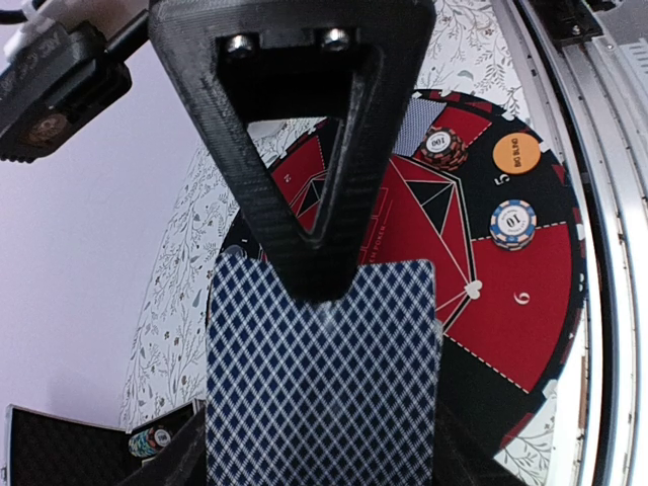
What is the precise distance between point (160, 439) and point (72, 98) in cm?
48.3

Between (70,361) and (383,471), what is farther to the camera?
(70,361)

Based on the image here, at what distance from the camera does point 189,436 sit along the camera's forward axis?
0.222 ft

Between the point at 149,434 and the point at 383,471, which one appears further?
the point at 149,434

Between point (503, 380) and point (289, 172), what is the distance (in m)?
0.393

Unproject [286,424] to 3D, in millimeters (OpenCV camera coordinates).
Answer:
(-8, 43, 72)

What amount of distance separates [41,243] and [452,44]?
2.487 feet

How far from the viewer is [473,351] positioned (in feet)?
0.821

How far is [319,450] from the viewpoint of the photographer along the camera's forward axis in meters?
0.070

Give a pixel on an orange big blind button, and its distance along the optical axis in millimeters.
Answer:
(515,155), 288 millimeters

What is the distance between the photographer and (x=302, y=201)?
456 mm

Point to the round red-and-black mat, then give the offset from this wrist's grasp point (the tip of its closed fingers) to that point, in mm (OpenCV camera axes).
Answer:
[511,304], offset (152, 1, 152)

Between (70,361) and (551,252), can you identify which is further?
(70,361)

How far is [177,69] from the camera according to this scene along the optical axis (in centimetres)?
6.6

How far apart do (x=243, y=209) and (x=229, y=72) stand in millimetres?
34

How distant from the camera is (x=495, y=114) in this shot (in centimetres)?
32.3

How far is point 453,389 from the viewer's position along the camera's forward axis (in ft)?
0.810

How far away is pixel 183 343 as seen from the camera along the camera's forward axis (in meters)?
0.499

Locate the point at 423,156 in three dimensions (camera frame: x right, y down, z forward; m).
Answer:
(0.112, -0.090, 0.360)
